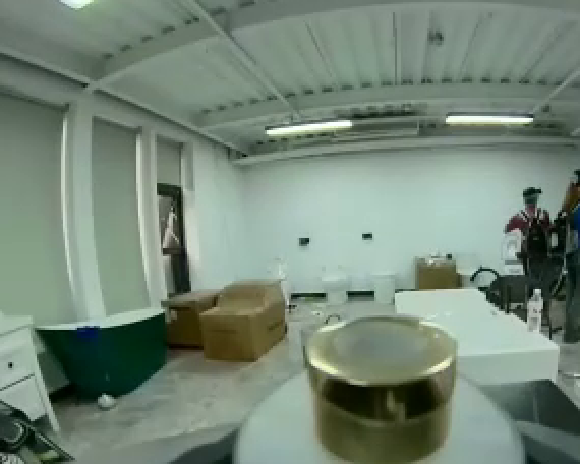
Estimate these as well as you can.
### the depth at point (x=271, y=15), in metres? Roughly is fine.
Maybe 2.11 metres.

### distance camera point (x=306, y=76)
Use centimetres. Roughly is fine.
It's roughly 334 centimetres from the lens.

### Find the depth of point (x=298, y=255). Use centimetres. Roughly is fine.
It's about 522 centimetres away.

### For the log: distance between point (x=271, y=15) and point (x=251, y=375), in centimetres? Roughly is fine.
It comes to 279 centimetres.

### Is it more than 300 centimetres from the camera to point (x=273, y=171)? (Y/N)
Y

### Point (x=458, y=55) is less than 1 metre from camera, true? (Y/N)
N

